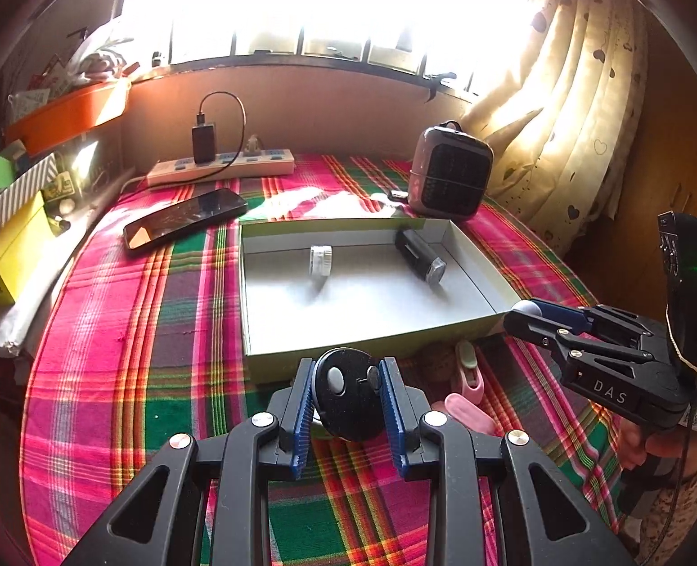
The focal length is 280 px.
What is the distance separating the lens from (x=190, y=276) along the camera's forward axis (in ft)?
0.77

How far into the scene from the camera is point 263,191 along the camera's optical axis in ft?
1.24

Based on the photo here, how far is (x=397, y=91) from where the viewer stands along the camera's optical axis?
50.8 cm

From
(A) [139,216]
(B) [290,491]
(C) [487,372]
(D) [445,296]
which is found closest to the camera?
(B) [290,491]

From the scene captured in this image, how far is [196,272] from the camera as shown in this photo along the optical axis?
0.24m

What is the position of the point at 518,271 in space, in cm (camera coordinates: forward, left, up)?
(33.8, -23.8, 1.8)

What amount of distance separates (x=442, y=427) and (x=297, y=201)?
345mm

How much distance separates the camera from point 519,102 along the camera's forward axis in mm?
459

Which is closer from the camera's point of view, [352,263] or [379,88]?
[352,263]

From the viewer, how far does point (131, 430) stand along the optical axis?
123mm

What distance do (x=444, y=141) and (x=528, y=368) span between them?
11.50 inches

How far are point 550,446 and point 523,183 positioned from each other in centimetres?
77.8

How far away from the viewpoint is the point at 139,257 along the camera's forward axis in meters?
0.24

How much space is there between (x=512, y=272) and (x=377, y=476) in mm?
311

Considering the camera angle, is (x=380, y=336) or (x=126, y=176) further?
(x=126, y=176)

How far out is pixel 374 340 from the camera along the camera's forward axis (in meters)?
0.17

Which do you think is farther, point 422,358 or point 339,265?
point 339,265

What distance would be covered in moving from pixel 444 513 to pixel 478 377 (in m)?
0.16

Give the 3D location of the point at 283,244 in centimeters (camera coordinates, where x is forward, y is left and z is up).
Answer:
(27.3, 6.6, 4.0)

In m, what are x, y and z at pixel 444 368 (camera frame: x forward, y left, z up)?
(0.183, -0.069, -0.061)

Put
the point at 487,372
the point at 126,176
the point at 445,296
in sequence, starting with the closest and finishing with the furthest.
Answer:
the point at 487,372 → the point at 445,296 → the point at 126,176

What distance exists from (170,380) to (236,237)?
0.568 ft

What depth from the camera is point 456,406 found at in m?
0.16
